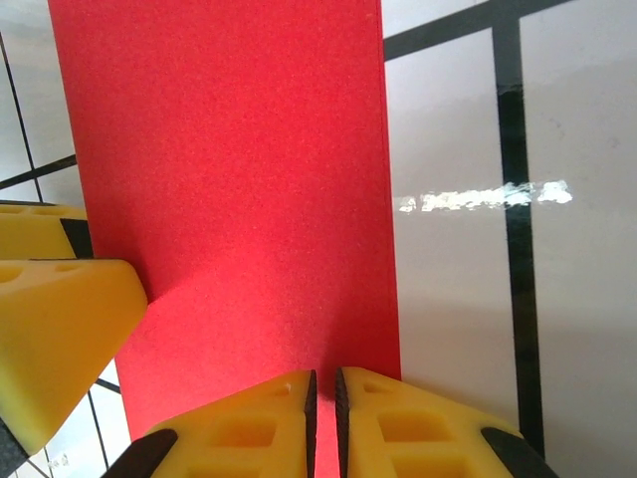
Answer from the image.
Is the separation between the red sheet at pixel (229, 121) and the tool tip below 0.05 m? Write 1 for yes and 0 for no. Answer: 0
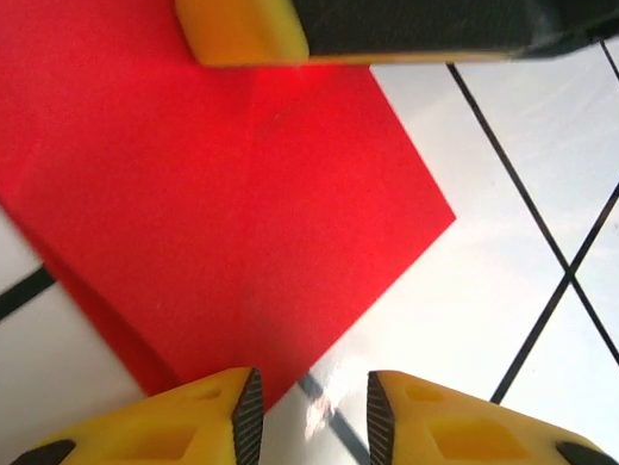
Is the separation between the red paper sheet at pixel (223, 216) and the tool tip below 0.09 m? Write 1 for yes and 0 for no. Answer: 1
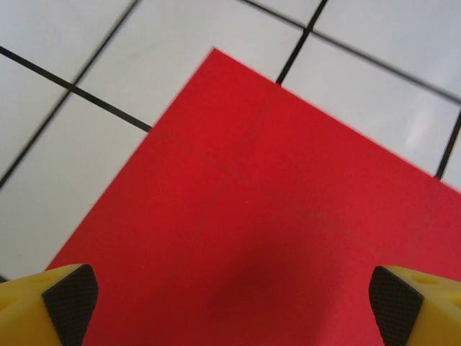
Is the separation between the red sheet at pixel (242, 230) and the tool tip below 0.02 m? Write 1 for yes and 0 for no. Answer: 0
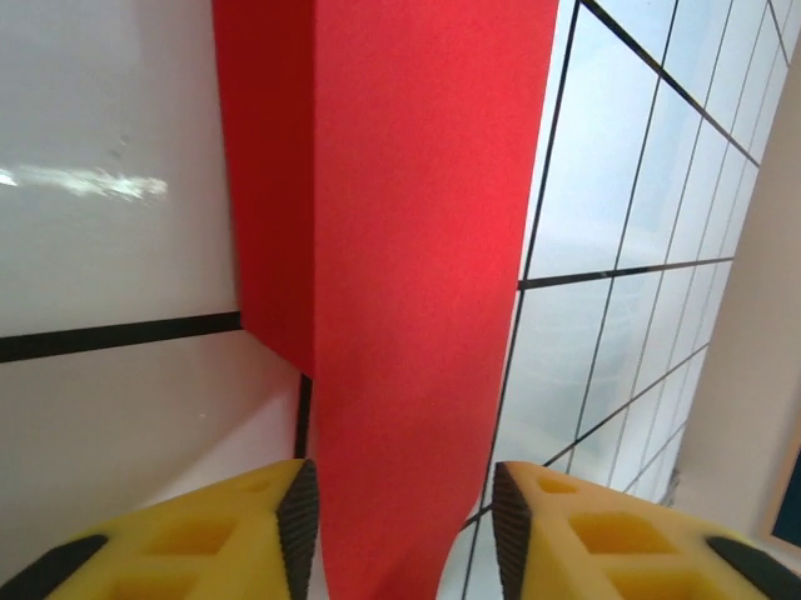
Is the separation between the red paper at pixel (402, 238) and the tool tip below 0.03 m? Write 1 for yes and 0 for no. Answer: 0
